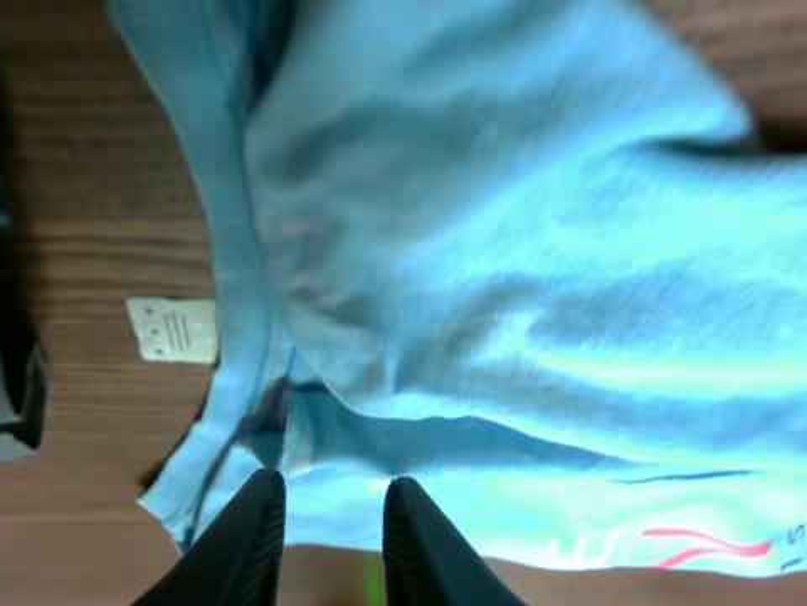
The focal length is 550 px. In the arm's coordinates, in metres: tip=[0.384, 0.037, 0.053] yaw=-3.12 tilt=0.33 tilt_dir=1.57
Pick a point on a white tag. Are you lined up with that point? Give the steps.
White tag: pixel (174, 322)
Spot straight below the gripper: (339, 307)
Offset right in the picture ~ -0.048 m
Offset up in the picture ~ -0.023 m
Picture right, in the arm's axes = (cos(yaw), sin(yaw)) = (cos(-3.12), sin(-3.12)) = (-1.000, -0.022)
Picture up, in the arm's axes = (-sin(yaw), cos(yaw)) = (0.022, -1.000)
Move = offset right * picture right + offset up * picture up = -0.048 * (-1.000, -0.022) + (-0.023) * (0.022, -1.000) = (0.047, 0.024) m
Target = tip + move = (0.384, 0.037) + (0.047, 0.024) = (0.431, 0.061) m
Length of the move = sqrt(0.047**2 + 0.024**2) = 0.053 m
Lined up (within 0.02 m)? 0.053 >= 0.02, so no
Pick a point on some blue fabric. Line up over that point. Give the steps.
Blue fabric: pixel (547, 293)
Spot straight below the gripper: (339, 307)
Offset right in the picture ~ 0.047 m
Offset up in the picture ~ 0.006 m
Picture right, in the arm's axes = (cos(yaw), sin(yaw)) = (cos(-3.12), sin(-3.12)) = (-1.000, -0.022)
Picture up, in the arm's axes = (-sin(yaw), cos(yaw)) = (0.022, -1.000)
Move = offset right * picture right + offset up * picture up = 0.047 * (-1.000, -0.022) + 0.006 * (0.022, -1.000) = (-0.047, -0.007) m
Target = tip + move = (0.384, 0.037) + (-0.047, -0.007) = (0.337, 0.030) m
Length of the move = sqrt((-0.047)**2 + (-0.007)**2) = 0.048 m
Lined up before the move (within 0.02 m)? 0.048 >= 0.02, so no
